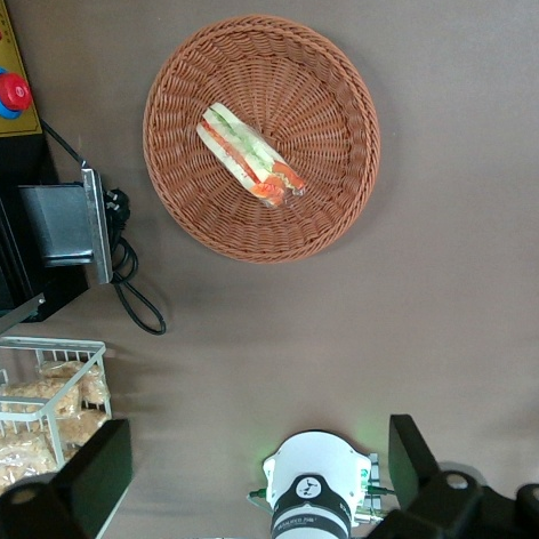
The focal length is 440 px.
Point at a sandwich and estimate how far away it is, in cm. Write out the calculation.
Location: (250, 157)
Edges: (232, 174), (264, 142)
Span in the image = sqrt((264 - 232)^2 + (174 - 142)^2) = 45 px
Actual span: about 5.2 cm
Distance from the camera = focal length * actual span / span in the image = 440 * 5.2 / 45 = 50.8 cm
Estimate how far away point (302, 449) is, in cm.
73.3
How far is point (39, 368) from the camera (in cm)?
71.0
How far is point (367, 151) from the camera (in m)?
0.536
